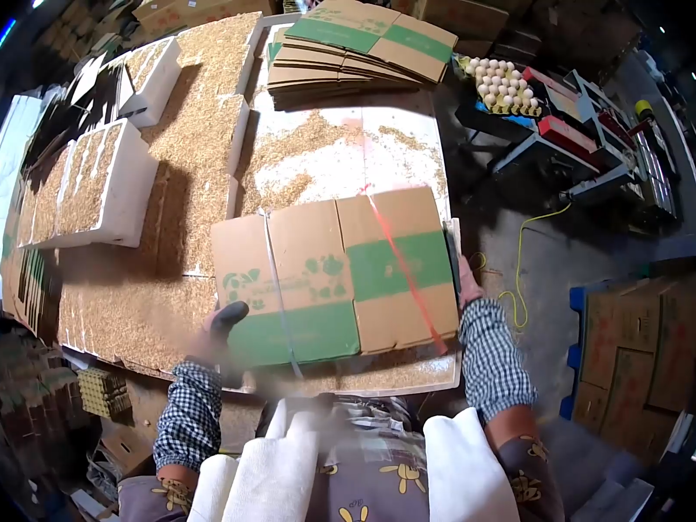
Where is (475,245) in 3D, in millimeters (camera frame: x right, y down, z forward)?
(696, -87, 1338)

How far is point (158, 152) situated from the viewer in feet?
1.724

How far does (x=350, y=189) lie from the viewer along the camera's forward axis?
2.022 ft

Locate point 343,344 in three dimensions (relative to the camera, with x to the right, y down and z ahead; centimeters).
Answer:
(-0.7, 14.3, 44.0)

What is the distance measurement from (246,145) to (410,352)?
0.660m

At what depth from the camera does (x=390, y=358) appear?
0.581m

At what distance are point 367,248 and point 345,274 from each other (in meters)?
0.057

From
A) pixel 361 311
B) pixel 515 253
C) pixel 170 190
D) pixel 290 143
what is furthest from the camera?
pixel 515 253

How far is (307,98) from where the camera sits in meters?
0.604

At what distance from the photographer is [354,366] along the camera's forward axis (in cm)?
57.1

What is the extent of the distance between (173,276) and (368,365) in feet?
1.612

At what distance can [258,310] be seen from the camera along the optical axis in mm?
445

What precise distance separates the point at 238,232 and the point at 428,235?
0.339 meters

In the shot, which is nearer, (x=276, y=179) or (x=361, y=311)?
(x=361, y=311)

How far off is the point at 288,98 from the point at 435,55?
1.317 ft

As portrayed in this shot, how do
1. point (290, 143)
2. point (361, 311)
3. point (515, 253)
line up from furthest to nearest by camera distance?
point (515, 253) → point (290, 143) → point (361, 311)

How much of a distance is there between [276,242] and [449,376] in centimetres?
50.3

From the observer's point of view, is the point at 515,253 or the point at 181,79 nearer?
the point at 181,79

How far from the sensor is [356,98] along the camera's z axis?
62.4 centimetres

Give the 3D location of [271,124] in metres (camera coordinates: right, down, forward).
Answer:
(-0.202, -0.365, 0.626)

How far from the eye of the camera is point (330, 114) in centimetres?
63.6

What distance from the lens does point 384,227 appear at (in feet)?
1.495
